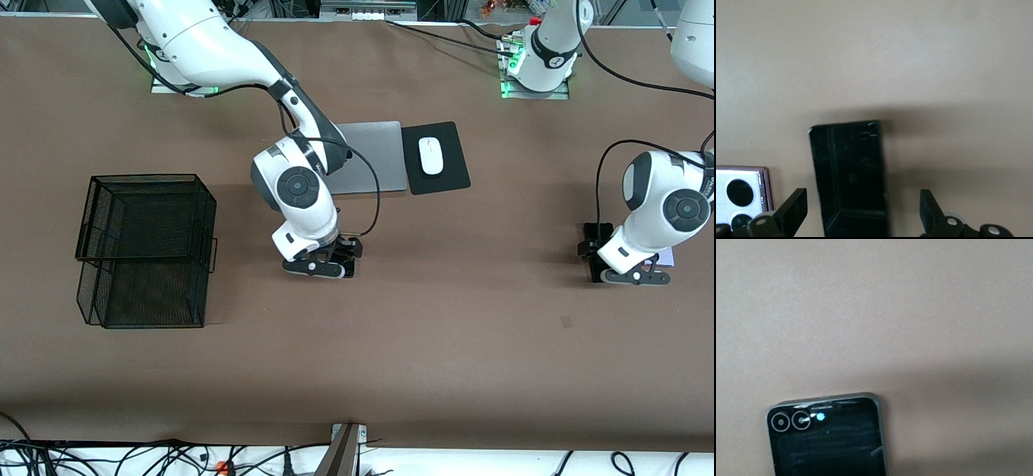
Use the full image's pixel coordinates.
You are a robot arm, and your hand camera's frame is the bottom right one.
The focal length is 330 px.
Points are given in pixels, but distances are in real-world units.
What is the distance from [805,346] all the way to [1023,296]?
0.138 metres

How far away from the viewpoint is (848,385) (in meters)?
0.211

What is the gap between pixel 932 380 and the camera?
208 mm

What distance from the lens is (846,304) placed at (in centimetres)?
20.9

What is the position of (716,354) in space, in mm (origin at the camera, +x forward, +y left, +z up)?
(216, 107, 2)

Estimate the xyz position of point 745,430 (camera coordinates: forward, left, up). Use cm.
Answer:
(21.7, 8.9, -5.1)

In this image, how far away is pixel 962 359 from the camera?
0.206 metres

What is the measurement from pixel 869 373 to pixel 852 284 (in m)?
0.058

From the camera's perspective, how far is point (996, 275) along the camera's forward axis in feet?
0.665

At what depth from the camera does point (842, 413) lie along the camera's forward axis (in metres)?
0.203

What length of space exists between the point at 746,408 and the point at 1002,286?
18.2cm

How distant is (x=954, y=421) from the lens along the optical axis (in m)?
0.208

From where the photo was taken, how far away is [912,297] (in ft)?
0.677

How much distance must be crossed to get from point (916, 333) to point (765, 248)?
11.1 cm

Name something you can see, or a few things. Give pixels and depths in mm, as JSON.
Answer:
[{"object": "small squarish black folded phone", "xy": [830, 460], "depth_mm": 205}]
